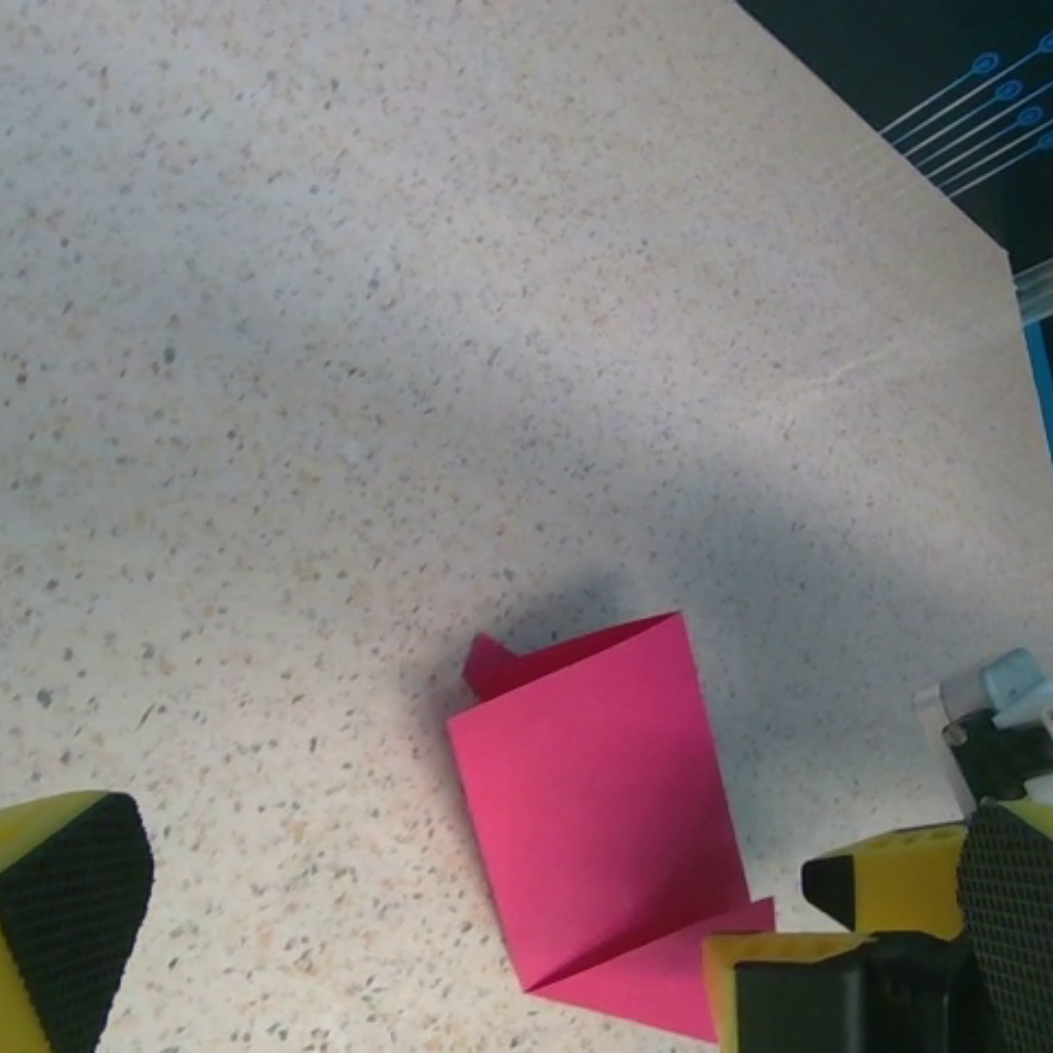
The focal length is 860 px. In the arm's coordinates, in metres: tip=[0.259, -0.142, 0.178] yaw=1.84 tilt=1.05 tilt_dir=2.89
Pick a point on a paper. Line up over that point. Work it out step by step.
Paper: pixel (582, 746)
Where the gripper would land: (117, 847)
Gap right in the picture ≈ 0.126 m
Gap up in the picture ≈ 0.034 m
Picture right, in the arm's axes = (cos(yaw), sin(yaw)) = (cos(1.84), sin(1.84)) = (-0.266, 0.964)
Picture up, in the arm's axes = (-sin(yaw), cos(yaw)) = (-0.964, -0.266)
Move = gap right × picture right + gap up × picture up = 0.126 × (-0.266, 0.964) + 0.034 × (-0.964, -0.266) = (-0.066, 0.112) m
Target = tip + move = (0.259, -0.142) + (-0.066, 0.112) = (0.193, -0.030) m
Distance to move = √((-0.066)² + 0.112²) = 0.130 m
Lined up already (within 0.02 m)? 0.130 ≥ 0.02, so no
